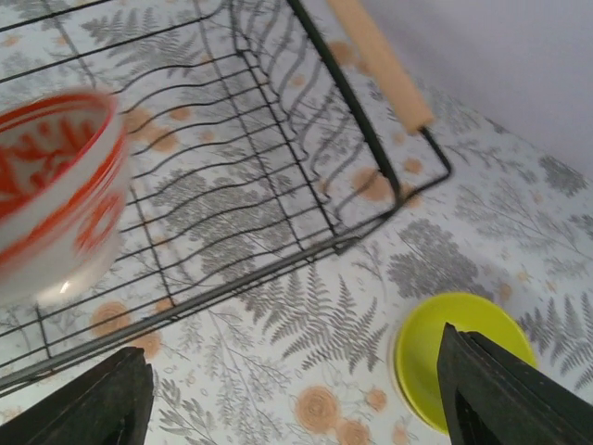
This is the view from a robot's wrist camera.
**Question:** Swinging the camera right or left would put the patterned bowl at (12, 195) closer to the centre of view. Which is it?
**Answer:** left

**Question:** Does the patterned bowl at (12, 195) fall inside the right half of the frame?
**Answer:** no

